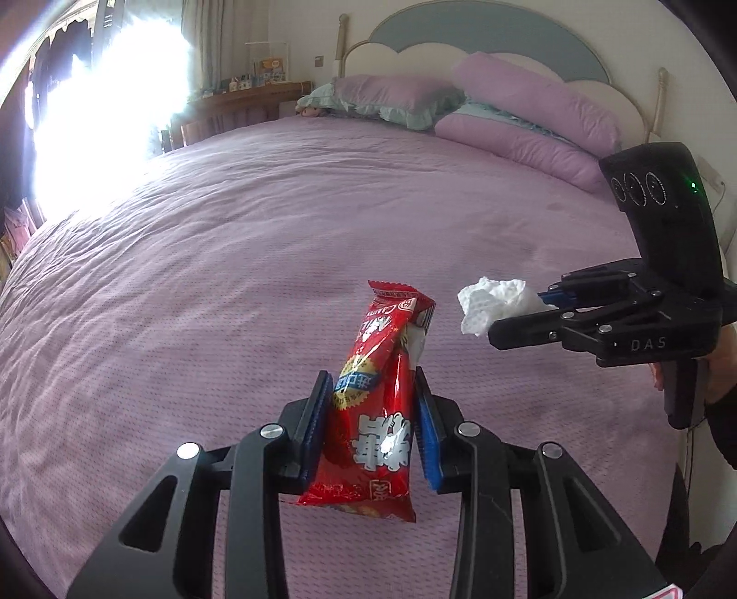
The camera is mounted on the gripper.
Q: Straight-line distance, the pink bedspread located at <230, 240> to the red snack wrapper located at <373, 406>? Roughly is fine.
A: 29 centimeters
Q: From the viewpoint of this shot, is the red snack wrapper located at <373, 406> under 5.2 centimeters away? Reply YES or NO.
A: NO
Q: Distance from the spot at pixel <569, 167> to the spot at pixel <306, 369>? Roughly is fine.
A: 88 centimeters
Q: How much distance separates the camera from the spot at pixel <324, 502>? Roughly is fine.
A: 8 centimeters
Q: The spot at pixel <262, 454> or the pink bedspread located at <230, 240>: which one is farther away from the camera?
A: The pink bedspread located at <230, 240>
Q: Report the point-to-point distance between the spot at pixel <262, 454> and the spot at pixel <231, 380>. Roughly is fine.
A: 13 centimeters
Q: Does the spot at pixel <231, 380> or the spot at pixel <252, 131> sit farther from the camera?
A: The spot at pixel <252, 131>
Q: the spot at pixel <569, 167> further than 30 centimeters from cam
Reply YES or NO.
A: YES
